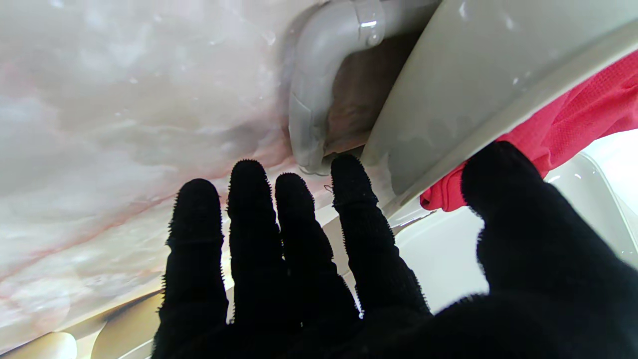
which of the spot at pixel (142, 21) and the spot at pixel (416, 264) does the camera see from farther away
Answer: spot at pixel (416, 264)
Say the depth of the spot at pixel (52, 15). Answer in centimetres. Just the number.
Answer: 6.6
From this vantage point, how far off is the spot at pixel (480, 152), in centimetres? Just the number.
Answer: 8.2
Measure how far the spot at pixel (52, 15) and the spot at pixel (142, 21) are from each other. Answer in centimetres. Just the number.
Answer: 2.0
Report the point-to-point distance between the spot at pixel (416, 264) and the spot at pixel (26, 260). Answer in centimetres. Just the number.
Answer: 34.6
Does the camera see the spot at pixel (304, 133) from a shorter distance than the spot at pixel (222, 114)?
Answer: no
Is the spot at pixel (26, 260) at less than 30 cm from the camera?
Answer: yes
